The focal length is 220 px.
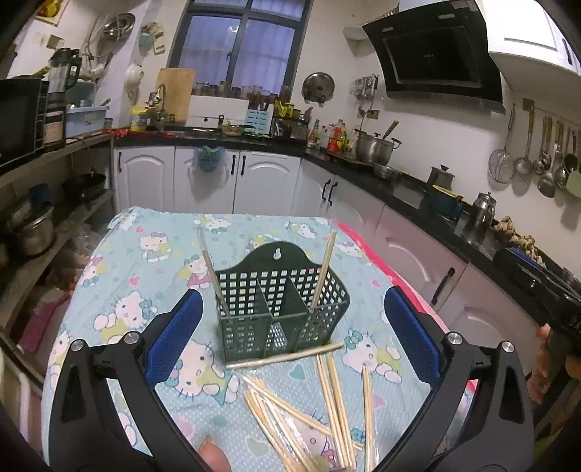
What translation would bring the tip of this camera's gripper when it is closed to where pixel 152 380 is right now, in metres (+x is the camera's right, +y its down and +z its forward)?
(-0.046, 0.015, -0.079)

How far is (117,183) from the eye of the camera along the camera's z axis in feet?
3.565

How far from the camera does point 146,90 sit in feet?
4.134

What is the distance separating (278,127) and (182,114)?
811 millimetres

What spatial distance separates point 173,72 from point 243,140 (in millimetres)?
922

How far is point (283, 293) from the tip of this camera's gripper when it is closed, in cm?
21.6

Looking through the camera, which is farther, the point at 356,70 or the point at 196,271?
the point at 356,70

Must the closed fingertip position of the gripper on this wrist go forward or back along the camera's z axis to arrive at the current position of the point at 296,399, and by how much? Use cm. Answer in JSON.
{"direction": "forward", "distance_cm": 11.0}

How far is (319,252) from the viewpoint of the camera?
0.601 m

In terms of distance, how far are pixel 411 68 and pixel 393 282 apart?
127.3cm

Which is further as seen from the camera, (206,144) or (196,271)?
(206,144)

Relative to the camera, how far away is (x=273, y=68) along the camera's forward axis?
1633 mm

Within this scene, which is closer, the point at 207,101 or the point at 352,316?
the point at 352,316

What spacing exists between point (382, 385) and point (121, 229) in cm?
69.6

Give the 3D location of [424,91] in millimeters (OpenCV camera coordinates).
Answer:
(793, -823, 951)

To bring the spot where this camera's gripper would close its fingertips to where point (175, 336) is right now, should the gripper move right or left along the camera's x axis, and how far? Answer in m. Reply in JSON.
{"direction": "left", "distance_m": 0.047}

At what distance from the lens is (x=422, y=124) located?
1.104 metres

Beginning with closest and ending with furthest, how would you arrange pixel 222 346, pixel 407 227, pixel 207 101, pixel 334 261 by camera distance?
pixel 222 346 → pixel 334 261 → pixel 407 227 → pixel 207 101

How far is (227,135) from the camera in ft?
4.757

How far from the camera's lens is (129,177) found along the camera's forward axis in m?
1.108

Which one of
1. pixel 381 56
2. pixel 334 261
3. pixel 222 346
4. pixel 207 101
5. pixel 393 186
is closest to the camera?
pixel 222 346

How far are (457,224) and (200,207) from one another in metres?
1.397

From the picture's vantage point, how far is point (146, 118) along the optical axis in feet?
4.281

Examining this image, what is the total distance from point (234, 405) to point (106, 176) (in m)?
1.459

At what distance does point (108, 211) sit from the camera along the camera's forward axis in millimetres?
1093

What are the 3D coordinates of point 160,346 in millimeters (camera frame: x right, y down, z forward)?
(-47, 42, 64)

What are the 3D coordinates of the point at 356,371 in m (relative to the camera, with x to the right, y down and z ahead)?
(0.105, 0.223, 0.293)
